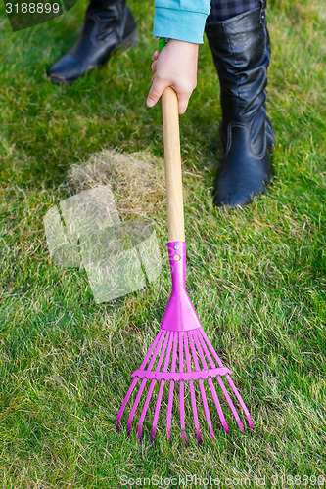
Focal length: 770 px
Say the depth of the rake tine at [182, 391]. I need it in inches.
Roughly 55.0 inches from the viewpoint.
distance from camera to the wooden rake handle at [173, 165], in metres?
I'd estimate 1.476 metres.
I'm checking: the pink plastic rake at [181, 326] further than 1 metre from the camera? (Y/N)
Y
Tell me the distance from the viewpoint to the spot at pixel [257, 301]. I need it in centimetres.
161.3 centimetres or so.
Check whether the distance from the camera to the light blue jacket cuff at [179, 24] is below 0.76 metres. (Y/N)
N
